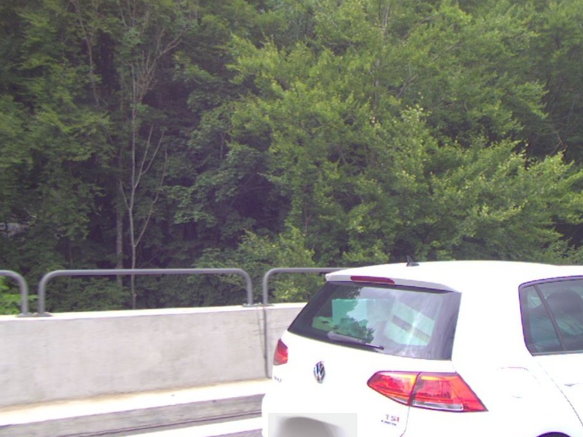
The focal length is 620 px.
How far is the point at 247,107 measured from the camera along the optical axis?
529 inches

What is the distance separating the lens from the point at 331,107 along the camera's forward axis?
12456mm

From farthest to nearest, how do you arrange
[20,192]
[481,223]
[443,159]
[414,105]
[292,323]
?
[20,192]
[443,159]
[481,223]
[414,105]
[292,323]

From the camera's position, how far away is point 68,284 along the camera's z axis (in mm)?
16117

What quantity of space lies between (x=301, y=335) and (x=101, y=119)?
47.3ft

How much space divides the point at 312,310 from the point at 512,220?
1284 cm

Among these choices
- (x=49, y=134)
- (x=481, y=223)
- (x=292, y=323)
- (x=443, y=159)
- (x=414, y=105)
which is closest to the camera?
(x=292, y=323)

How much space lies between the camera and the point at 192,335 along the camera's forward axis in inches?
90.6

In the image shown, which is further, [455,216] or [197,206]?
[197,206]

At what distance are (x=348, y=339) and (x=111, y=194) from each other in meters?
16.2

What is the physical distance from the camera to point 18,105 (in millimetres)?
17077

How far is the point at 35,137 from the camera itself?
15.1m

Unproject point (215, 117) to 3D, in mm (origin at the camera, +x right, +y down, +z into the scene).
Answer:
(-1926, -2445, 15774)

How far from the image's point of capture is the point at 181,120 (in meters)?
20.2

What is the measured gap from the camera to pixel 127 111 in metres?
15.9

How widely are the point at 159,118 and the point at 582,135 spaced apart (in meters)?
13.5

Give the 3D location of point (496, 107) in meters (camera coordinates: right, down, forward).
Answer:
(4.59, -2.39, 14.51)

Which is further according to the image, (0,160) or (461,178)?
(0,160)

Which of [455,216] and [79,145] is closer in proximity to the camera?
[455,216]

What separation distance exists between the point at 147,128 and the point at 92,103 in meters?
1.77

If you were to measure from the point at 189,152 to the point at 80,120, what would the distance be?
3.34 metres

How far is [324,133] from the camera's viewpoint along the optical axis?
1501cm

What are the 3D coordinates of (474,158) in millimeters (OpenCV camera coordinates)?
(3597, -1135, 12654)
